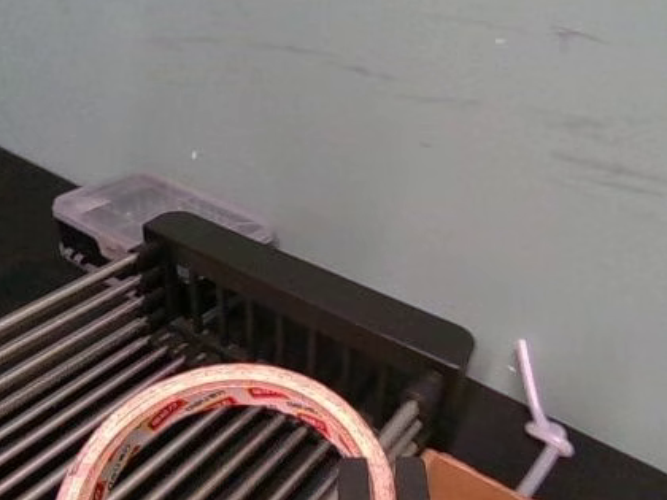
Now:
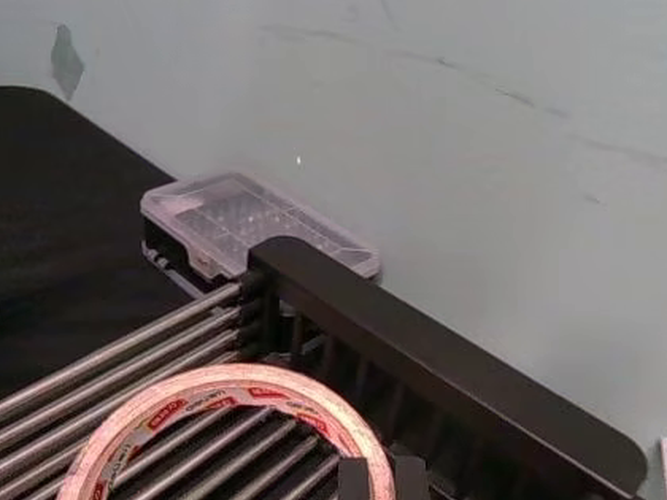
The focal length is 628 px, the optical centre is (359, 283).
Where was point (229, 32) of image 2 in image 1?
[117, 48]
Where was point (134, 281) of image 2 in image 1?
[54, 279]
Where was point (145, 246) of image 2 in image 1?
[62, 247]
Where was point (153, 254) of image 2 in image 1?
[69, 252]
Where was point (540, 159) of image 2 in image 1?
[381, 119]
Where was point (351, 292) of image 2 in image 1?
[232, 247]
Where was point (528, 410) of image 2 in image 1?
[377, 316]
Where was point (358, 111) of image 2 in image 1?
[234, 102]
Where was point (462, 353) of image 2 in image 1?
[325, 281]
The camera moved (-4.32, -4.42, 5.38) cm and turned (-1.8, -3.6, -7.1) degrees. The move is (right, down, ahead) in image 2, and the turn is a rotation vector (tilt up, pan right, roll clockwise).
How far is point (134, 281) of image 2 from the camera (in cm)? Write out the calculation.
Same point in image 1: (54, 279)
Lens distortion: small
With the camera's turn undone = (54, 279) rotated by (1.8, 3.6, 7.1) degrees = (105, 225)
Disparity in y = 225 - 281 = -56 px
Pixels from centre = 225 - 283 = -58 px
Depth = (focal length * move down - pixels from centre * move ahead) / disparity = (628 * (-4.42) - (-58) * 5.38) / (-56) = (-2775.76 - (-312.04)) / (-56) = -2463.72 / (-56) = 44.0 cm
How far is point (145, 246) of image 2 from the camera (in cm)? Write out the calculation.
Same point in image 1: (62, 247)
Lens distortion: small
With the camera's turn undone = (62, 247) rotated by (1.8, 3.6, 7.1) degrees = (116, 195)
Disparity in y = 195 - 246 = -51 px
Pixels from centre = 195 - 283 = -88 px
Depth = (focal length * move down - pixels from centre * move ahead) / disparity = (628 * (-4.42) - (-88) * 5.38) / (-51) = (-2775.76 - (-473.44)) / (-51) = -2302.32 / (-51) = 45.1 cm
